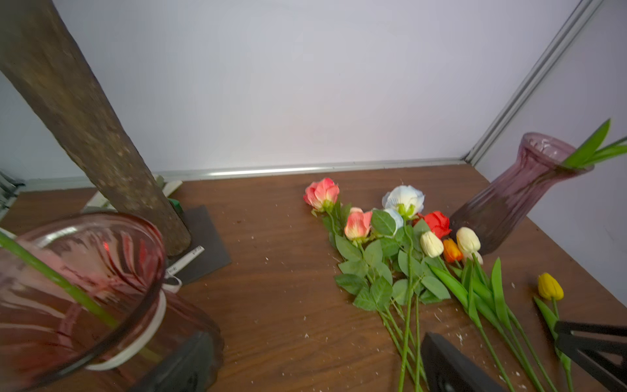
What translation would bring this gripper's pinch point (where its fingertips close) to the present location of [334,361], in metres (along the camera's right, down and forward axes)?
(0.029, 0.145, 0.213)

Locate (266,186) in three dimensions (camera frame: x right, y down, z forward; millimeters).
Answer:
(-109, -56, 512)

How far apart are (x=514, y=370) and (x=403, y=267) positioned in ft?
0.70

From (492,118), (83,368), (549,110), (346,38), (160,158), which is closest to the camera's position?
(83,368)

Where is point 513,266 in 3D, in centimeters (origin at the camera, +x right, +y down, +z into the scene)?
(43.8, 11.0, 48.0)

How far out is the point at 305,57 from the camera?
0.42 m

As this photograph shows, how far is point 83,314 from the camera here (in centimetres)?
14.2

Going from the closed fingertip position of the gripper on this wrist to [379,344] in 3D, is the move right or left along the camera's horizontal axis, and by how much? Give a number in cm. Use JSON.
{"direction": "right", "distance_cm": 10.0}

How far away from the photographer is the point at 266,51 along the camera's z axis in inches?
15.78

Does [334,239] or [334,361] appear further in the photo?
[334,239]

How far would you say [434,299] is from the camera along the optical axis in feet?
1.29

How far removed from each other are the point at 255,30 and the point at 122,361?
0.45 meters

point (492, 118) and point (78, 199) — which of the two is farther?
point (492, 118)

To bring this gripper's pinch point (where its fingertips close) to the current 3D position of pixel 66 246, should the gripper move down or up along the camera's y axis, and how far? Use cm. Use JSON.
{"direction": "up", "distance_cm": 3.0}

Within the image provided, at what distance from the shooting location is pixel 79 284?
5.66 inches

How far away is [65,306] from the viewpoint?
0.14 meters

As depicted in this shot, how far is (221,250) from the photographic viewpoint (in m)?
0.39

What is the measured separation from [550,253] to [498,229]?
0.795 feet

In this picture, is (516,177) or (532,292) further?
(532,292)

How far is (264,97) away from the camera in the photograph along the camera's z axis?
1.487ft

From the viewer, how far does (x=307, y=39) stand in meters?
0.41

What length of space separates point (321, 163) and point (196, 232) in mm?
350

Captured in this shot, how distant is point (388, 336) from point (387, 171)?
42.0 cm

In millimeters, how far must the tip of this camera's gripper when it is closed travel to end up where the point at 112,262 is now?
154

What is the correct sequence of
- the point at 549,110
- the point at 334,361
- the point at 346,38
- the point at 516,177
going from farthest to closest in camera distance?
the point at 549,110, the point at 346,38, the point at 516,177, the point at 334,361

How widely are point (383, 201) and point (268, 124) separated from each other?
303 mm

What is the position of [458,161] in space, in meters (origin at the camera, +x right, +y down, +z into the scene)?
(0.493, -0.160, 0.746)
